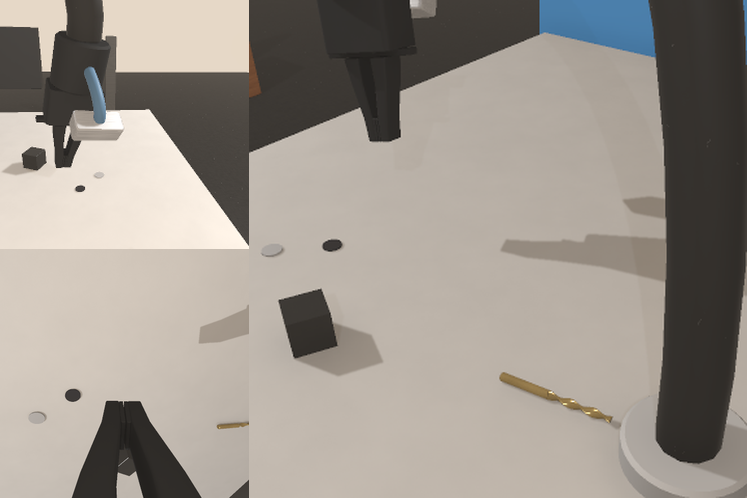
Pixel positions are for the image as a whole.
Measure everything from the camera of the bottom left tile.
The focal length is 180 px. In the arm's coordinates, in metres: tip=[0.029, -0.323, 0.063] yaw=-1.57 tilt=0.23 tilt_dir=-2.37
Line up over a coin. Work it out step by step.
Coin: pixel (72, 395)
Going straight down, the gripper lands at: (103, 352)
Offset right in the picture ≈ -0.040 m
Offset up in the picture ≈ -0.056 m
Picture right, in the arm's axes = (cos(yaw), sin(yaw)) = (cos(-1.57), sin(-1.57)) = (0.001, -1.000)
Picture up, in the arm's axes = (-sin(yaw), cos(yaw)) = (1.000, 0.001)
Move = offset right × picture right + offset up × picture up = -0.040 × (0.001, -1.000) + (-0.056) × (1.000, 0.001) = (-0.056, 0.040) m
Goal = tip + move = (0.029, -0.323) + (-0.056, 0.040) = (-0.027, -0.283) m
Distance to move = √((-0.056)² + 0.040²) = 0.069 m
Lined up before the move (within 0.02 m)? 0.069 ≥ 0.02, so no
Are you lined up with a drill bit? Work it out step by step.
Drill bit: pixel (238, 425)
Going straight down, the gripper lands at: (103, 352)
Offset right in the picture ≈ 0.236 m
Offset up in the picture ≈ -0.151 m
Picture right, in the arm's axes = (cos(yaw), sin(yaw)) = (cos(-1.57), sin(-1.57)) = (0.001, -1.000)
Picture up, in the arm's axes = (-sin(yaw), cos(yaw)) = (1.000, 0.001)
Move = offset right × picture right + offset up × picture up = 0.236 × (0.001, -1.000) + (-0.151) × (1.000, 0.001) = (-0.151, -0.236) m
Goal = tip + move = (0.029, -0.323) + (-0.151, -0.236) = (-0.122, -0.559) m
Distance to move = √((-0.151)² + (-0.236)²) = 0.280 m
Lined up (within 0.02 m)? 0.280 ≥ 0.02, so no
